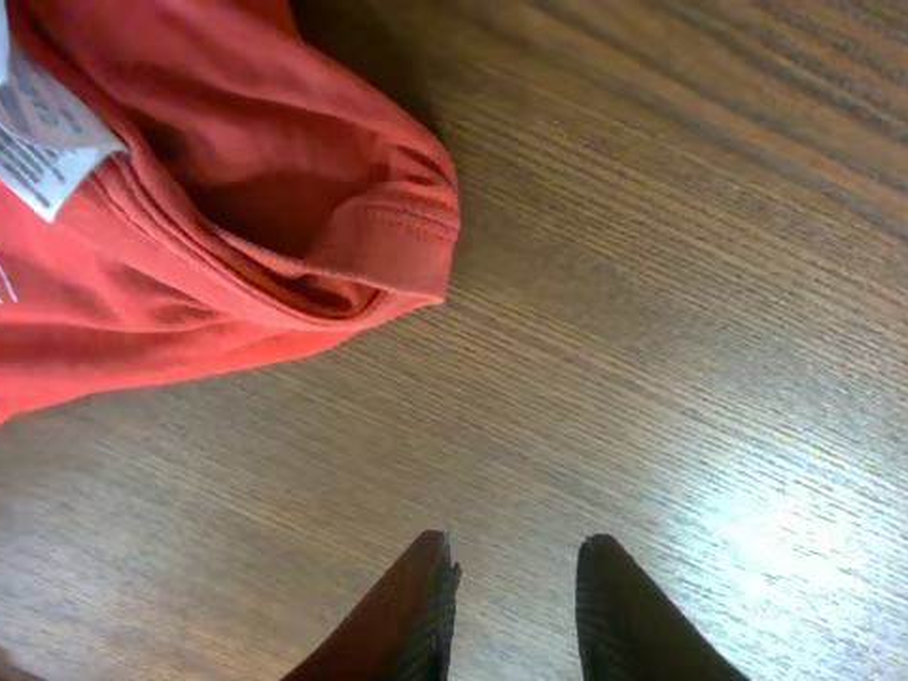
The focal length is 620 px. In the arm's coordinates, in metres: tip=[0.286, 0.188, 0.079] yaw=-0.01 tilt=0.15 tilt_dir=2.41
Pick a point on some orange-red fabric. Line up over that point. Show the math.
Orange-red fabric: at (250, 237)
Where the gripper would land: (548, 357)
Error right in the picture ≈ -0.069 m
Error up in the picture ≈ 0.039 m
Picture right, in the arm's axes = (cos(yaw), sin(yaw)) = (cos(-0.01), sin(-0.01)) = (1.000, -0.010)
Picture up, in the arm's axes = (-sin(yaw), cos(yaw)) = (0.010, 1.000)
Move = error right × picture right + error up × picture up = -0.069 × (1.000, -0.010) + 0.039 × (0.010, 1.000) = (-0.069, 0.040) m
Target = tip + move = (0.286, 0.188) + (-0.069, 0.040) = (0.217, 0.228) m
Length of the move = √((-0.069)² + 0.040²) = 0.080 m
Lined up before moving (within 0.02 m)? 0.080 ≥ 0.02, so no
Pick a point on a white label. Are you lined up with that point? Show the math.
White label: at (40, 171)
Where the gripper would land: (548, 357)
Error right in the picture ≈ -0.105 m
Error up in the picture ≈ 0.055 m
Picture right, in the arm's axes = (cos(yaw), sin(yaw)) = (cos(-0.01), sin(-0.01)) = (1.000, -0.010)
Picture up, in the arm's axes = (-sin(yaw), cos(yaw)) = (0.010, 1.000)
Move = error right × picture right + error up × picture up = -0.105 × (1.000, -0.010) + 0.055 × (0.010, 1.000) = (-0.104, 0.056) m
Target = tip + move = (0.286, 0.188) + (-0.104, 0.056) = (0.182, 0.244) m
Length of the move = √((-0.104)² + 0.056²) = 0.118 m
Lined up (within 0.02 m)? 0.118 ≥ 0.02, so no
